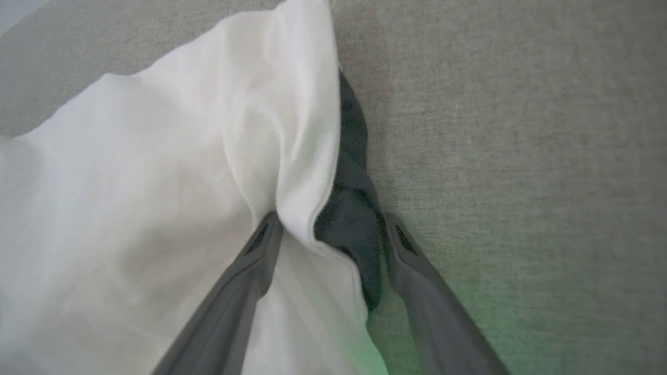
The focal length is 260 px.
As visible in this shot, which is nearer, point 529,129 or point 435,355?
point 435,355

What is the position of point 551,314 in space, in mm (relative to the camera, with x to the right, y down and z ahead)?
(70, 41, 79)

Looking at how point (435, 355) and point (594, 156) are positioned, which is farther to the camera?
point (594, 156)

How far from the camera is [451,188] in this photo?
0.094 m

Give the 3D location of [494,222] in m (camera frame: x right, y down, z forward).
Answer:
(0.057, 0.013, 0.088)

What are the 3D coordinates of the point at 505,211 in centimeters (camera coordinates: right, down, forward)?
(6.0, 0.9, 8.8)

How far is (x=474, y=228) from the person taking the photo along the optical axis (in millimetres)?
90

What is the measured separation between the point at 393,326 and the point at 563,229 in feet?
0.217

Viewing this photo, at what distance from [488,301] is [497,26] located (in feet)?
0.353

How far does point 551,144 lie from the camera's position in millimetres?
88

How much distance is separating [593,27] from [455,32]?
52 millimetres

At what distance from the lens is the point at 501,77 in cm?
9.8

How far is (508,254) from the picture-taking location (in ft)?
0.281

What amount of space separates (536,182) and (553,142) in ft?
0.052

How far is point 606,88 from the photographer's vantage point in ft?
0.286

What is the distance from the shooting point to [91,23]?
8.28 inches

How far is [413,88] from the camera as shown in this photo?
4.19 inches

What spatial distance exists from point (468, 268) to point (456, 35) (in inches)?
3.71

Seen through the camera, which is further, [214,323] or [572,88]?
[572,88]

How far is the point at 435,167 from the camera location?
0.319ft

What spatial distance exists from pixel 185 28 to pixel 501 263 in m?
0.211
